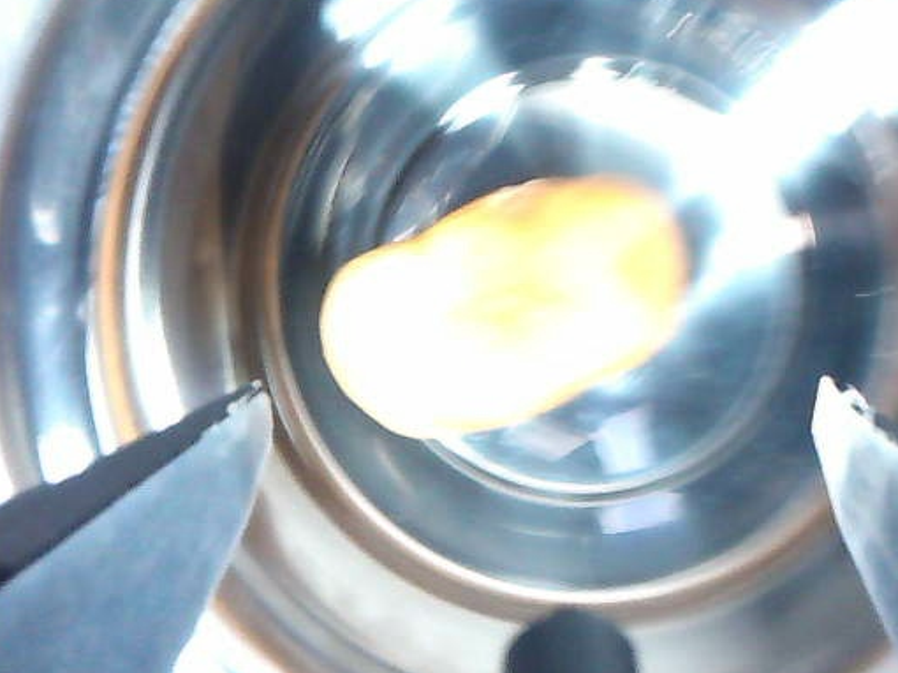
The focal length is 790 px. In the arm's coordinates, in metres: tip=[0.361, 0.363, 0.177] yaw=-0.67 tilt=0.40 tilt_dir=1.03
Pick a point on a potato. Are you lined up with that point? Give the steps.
Potato: at (465, 326)
Spot straight below the gripper: (569, 368)
Error right in the picture ≈ -0.024 m
Error up in the picture ≈ 0.010 m
Picture right, in the arm's axes = (cos(yaw), sin(yaw)) = (cos(-0.67), sin(-0.67)) = (0.784, -0.621)
Picture up, in the arm's axes = (-sin(yaw), cos(yaw)) = (0.621, 0.784)
Move = error right × picture right + error up × picture up = -0.024 × (0.784, -0.621) + 0.010 × (0.621, 0.784) = (-0.013, 0.023) m
Target = tip + move = (0.361, 0.363) + (-0.013, 0.023) = (0.348, 0.386) m
Length of the move = √((-0.013)² + 0.023²) = 0.026 m
Lined up (within 0.02 m)? 0.026 ≥ 0.02, so no
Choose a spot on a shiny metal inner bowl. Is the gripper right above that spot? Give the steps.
Shiny metal inner bowl: at (782, 34)
Spot straight below the gripper: (569, 368)
Error right in the picture ≈ 0.054 m
Error up in the picture ≈ 0.088 m
Picture right, in the arm's axes = (cos(yaw), sin(yaw)) = (cos(-0.67), sin(-0.67)) = (0.784, -0.621)
Picture up, in the arm's axes = (-sin(yaw), cos(yaw)) = (0.621, 0.784)
Move = error right × picture right + error up × picture up = 0.054 × (0.784, -0.621) + 0.088 × (0.621, 0.784) = (0.097, 0.035) m
Target = tip + move = (0.361, 0.363) + (0.097, 0.035) = (0.458, 0.398) m
Length of the move = √(0.097² + 0.035²) = 0.103 m
Lined up (within 0.02 m)? 0.103 ≥ 0.02, so no
